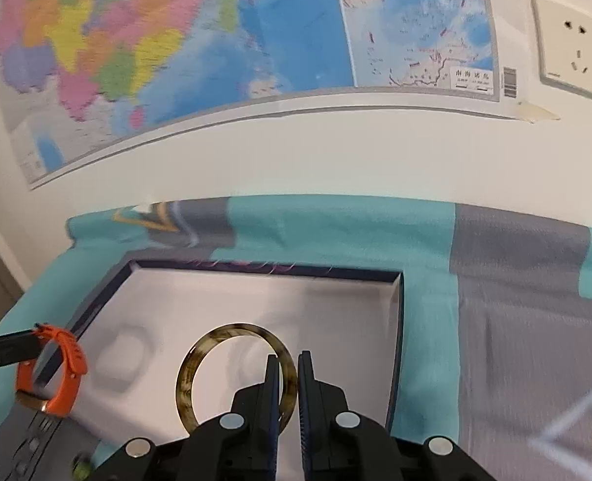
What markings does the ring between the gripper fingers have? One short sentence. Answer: It has a mottled pattern of lighter and darker brownish patches.
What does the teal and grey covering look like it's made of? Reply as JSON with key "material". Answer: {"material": "fabric"}
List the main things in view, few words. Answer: map, wall socket, cloth, white tray, ring, orange band, gripper fingers
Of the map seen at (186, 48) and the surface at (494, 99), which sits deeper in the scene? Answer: map seen at (186, 48)
